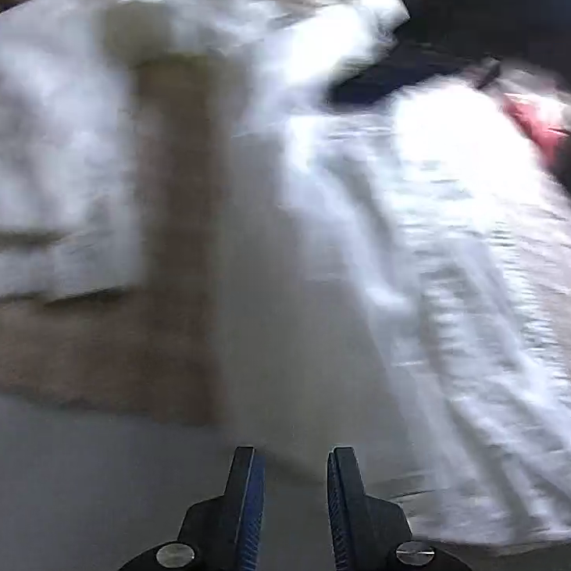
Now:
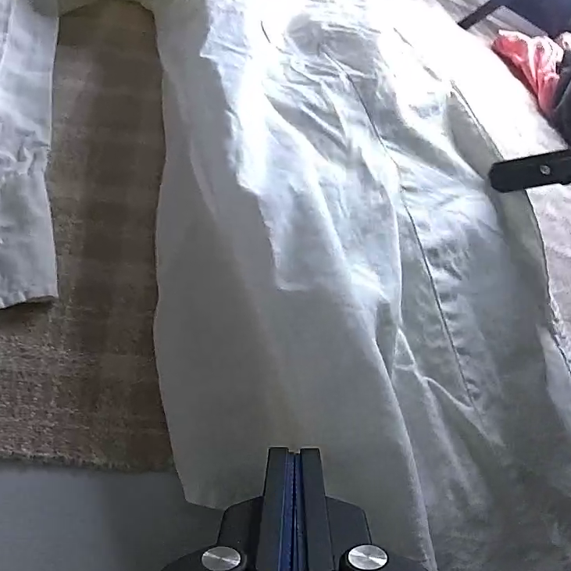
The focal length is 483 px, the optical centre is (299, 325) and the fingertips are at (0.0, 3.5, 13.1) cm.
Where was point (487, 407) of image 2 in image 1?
[474, 400]
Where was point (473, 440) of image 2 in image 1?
[462, 424]
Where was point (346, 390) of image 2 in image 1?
[360, 380]
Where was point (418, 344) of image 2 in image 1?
[421, 343]
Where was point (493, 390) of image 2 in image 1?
[480, 388]
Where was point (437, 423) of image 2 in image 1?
[432, 410]
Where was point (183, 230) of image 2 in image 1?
[235, 251]
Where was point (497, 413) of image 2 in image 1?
[483, 405]
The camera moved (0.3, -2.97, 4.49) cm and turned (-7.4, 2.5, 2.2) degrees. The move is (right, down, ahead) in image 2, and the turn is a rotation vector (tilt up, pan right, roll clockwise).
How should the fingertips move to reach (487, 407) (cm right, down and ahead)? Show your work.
Same point in image 1: (474, 400)
Lens distortion: large, but it has little effect on this depth
With the camera's turn undone = (474, 400) rotated by (7.4, -2.5, -2.2) degrees = (450, 330)
Disparity in y = 330 - 407 = -77 px
Pixels from centre = 330 - 325 = 5 px
Depth = (focal length · move down - pixels from centre · move ahead) / disparity = (483 · (-2.97) - 5 · 4.49) / (-77) = (-1434.51 - 22.45) / (-77) = -1456.96 / (-77) = 18.9 cm
Right of the camera ≈ 7.8 cm
Down from the camera ≈ 3.4 cm
Offset = (right, down, depth) - fingertips = (7.8, 3.4, 18.9) - (0.0, 3.5, 13.1) = (7.8, -0.1, 5.8) cm
Between the fingers? no
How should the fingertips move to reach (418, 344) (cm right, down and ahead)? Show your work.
Same point in image 1: (421, 343)
Lens distortion: small
With the camera's turn undone = (421, 343) rotated by (7.4, -2.5, -2.2) degrees = (399, 276)
Disparity in y = 276 - 344 = -68 px
Pixels from centre = 276 - 325 = -49 px
Depth = (focal length · move down - pixels from centre · move ahead) / disparity = (483 · (-2.97) - (-49) · 4.49) / (-68) = (-1434.51 - (-220.01)) / (-68) = -1214.5 / (-68) = 17.9 cm
Right of the camera = (x - centre x) · depth / focal length = (418 - 299) · 17.9 / 483 = 4.4 cm
Down from the camera = (y - centre y) · depth / focal length = (344 - 325) · 17.9 / 483 = 0.7 cm
Offset = (right, down, depth) - fingertips = (4.4, 0.7, 17.9) - (0.0, 3.5, 13.1) = (4.4, -2.8, 4.8) cm
Between the fingers? no
